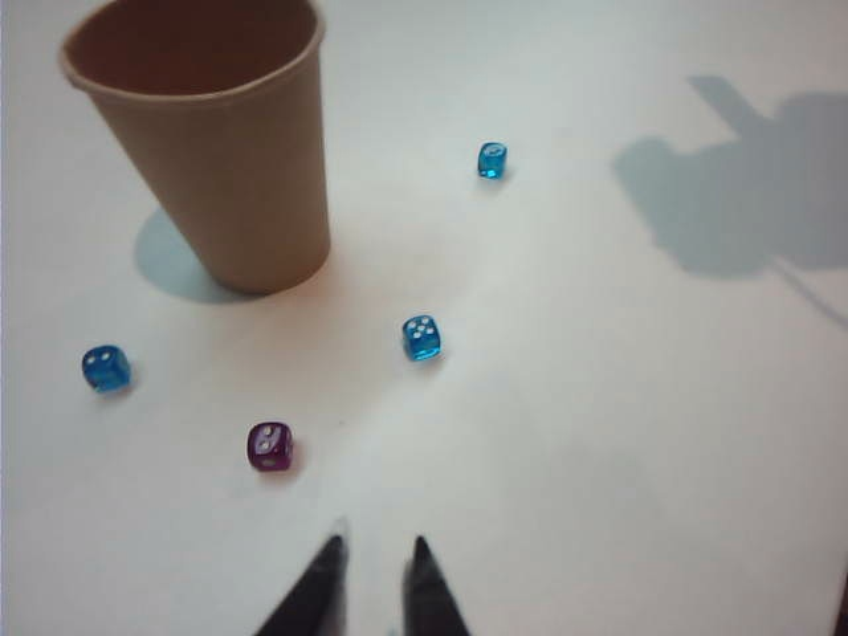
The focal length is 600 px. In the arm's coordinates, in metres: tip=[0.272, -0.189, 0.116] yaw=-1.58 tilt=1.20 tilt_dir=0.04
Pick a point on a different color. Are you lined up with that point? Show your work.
Different color: at (270, 447)
Where the gripper would land if lowered vertically: below the image
Offset right in the image ≈ -0.052 m
Offset up in the image ≈ 0.057 m
Image right, in the arm's axes = (cos(yaw), sin(yaw)) = (cos(-1.58), sin(-1.58)) = (-0.009, -1.000)
Image up, in the arm's axes = (-sin(yaw), cos(yaw)) = (1.000, -0.009)
Move = offset right × image right + offset up × image up = -0.052 × (-0.009, -1.000) + 0.057 × (1.000, -0.009) = (0.057, 0.051) m
Target = tip + move = (0.272, -0.189) + (0.057, 0.051) = (0.329, -0.138) m
Length of the move = √(0.057² + 0.051²) = 0.076 m
Lined up (within 0.02 m)? 0.076 ≥ 0.02, so no
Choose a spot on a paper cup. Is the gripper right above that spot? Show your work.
Paper cup: at (217, 147)
Where the gripper would land if lowered vertically: below the image
Offset right in the image ≈ -0.057 m
Offset up in the image ≈ 0.117 m
Image right, in the arm's axes = (cos(yaw), sin(yaw)) = (cos(-1.58), sin(-1.58)) = (-0.009, -1.000)
Image up, in the arm's axes = (-sin(yaw), cos(yaw)) = (1.000, -0.009)
Move = offset right × image right + offset up × image up = -0.057 × (-0.009, -1.000) + 0.117 × (1.000, -0.009) = (0.118, 0.056) m
Target = tip + move = (0.272, -0.189) + (0.118, 0.056) = (0.390, -0.133) m
Length of the move = √(0.118² + 0.056²) = 0.131 m
Lined up (within 0.02 m)? 0.131 ≥ 0.02, so no
